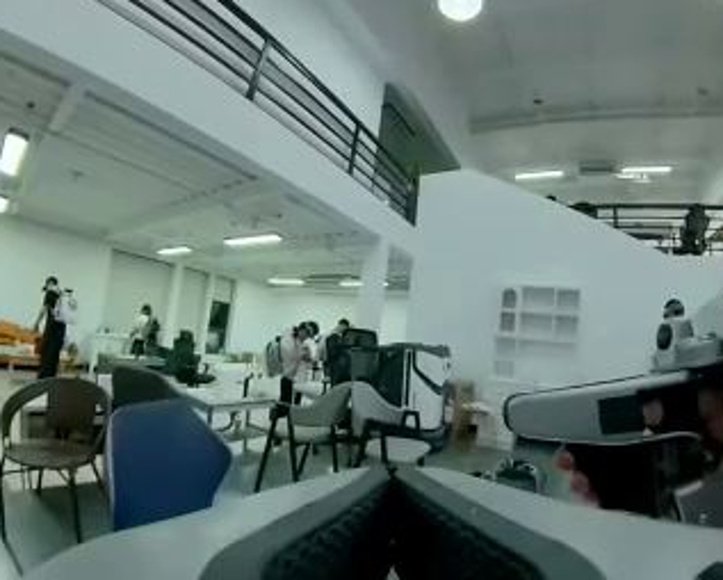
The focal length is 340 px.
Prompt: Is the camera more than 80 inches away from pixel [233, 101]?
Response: yes

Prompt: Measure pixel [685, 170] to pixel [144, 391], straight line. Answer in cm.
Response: Pixel [144, 391] lies at a distance from pixel [685, 170] of about 1221.2 centimeters.

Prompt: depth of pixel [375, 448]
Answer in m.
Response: Along the camera's viewing axis, pixel [375, 448] is 2.144 meters out.

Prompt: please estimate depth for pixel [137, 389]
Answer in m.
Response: The distance from the camera to pixel [137, 389] is 1.537 meters.

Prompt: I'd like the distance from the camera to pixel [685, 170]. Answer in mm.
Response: The depth of pixel [685, 170] is 7093 millimeters.

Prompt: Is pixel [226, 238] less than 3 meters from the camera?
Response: no

